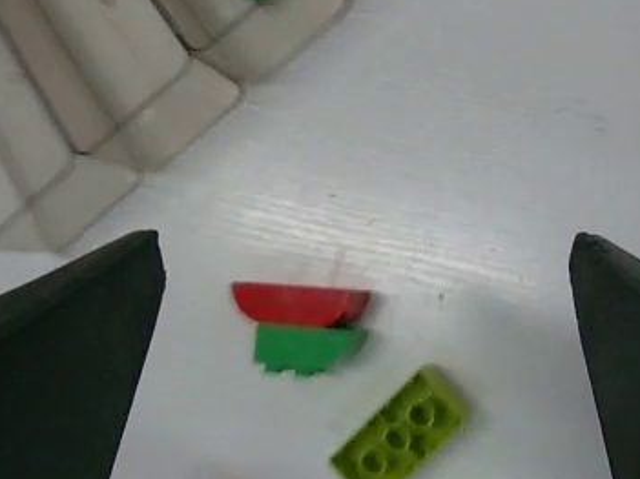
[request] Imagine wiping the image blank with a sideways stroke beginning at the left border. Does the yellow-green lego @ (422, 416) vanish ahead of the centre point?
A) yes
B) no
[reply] B)
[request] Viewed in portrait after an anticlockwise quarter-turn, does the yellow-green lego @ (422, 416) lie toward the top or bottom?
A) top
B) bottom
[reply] A)
